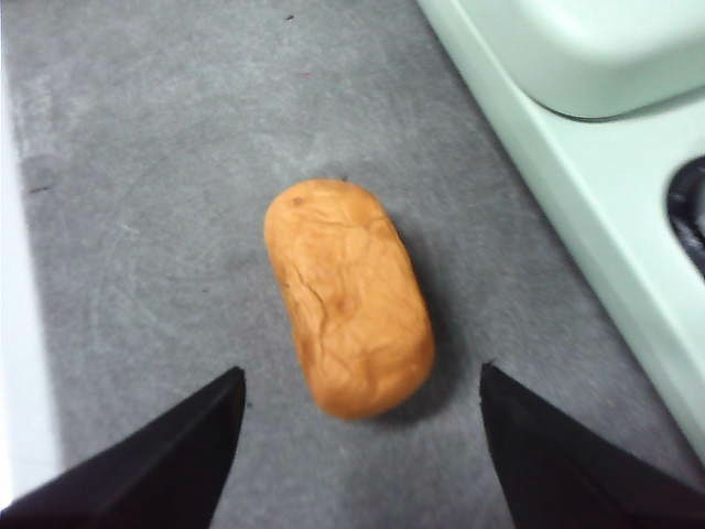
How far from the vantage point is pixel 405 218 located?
226 mm

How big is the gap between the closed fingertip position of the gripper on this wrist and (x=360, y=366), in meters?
0.032

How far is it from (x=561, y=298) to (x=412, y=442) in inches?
3.40

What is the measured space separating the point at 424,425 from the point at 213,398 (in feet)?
0.356

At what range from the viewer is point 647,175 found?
0.551ft

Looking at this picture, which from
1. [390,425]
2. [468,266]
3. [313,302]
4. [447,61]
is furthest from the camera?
[447,61]

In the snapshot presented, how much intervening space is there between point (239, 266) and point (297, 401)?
0.065 meters

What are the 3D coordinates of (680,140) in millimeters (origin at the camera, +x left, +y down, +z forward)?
(-111, -42, 173)

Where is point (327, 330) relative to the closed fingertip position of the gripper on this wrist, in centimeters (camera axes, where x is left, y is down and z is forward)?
(1.2, -0.8, 3.5)

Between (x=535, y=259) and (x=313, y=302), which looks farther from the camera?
(x=535, y=259)

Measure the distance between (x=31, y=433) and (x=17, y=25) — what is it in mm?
232

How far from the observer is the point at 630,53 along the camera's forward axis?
154 mm

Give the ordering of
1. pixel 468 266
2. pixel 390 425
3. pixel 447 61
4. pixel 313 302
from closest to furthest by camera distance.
pixel 313 302 < pixel 390 425 < pixel 468 266 < pixel 447 61

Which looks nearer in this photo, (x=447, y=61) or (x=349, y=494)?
(x=349, y=494)

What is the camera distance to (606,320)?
0.673 feet

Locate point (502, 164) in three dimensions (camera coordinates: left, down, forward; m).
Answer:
(-0.067, -0.047, 0.237)

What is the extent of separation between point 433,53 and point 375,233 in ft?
0.469

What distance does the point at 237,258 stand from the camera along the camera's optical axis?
22.0 cm

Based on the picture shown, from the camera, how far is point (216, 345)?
0.669ft

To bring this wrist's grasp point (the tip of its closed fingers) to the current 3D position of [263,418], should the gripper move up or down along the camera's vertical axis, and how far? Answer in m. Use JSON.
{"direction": "down", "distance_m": 0.030}

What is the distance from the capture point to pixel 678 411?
6.27 inches

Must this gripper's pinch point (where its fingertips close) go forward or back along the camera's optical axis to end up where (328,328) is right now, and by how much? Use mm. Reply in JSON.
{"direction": "forward", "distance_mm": 35}

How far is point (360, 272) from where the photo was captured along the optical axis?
166 millimetres

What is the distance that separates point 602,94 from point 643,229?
47 millimetres

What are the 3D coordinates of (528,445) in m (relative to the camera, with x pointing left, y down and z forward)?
(-0.031, 0.034, 0.093)

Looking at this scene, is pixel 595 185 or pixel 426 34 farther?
pixel 426 34

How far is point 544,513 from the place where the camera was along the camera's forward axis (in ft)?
0.291
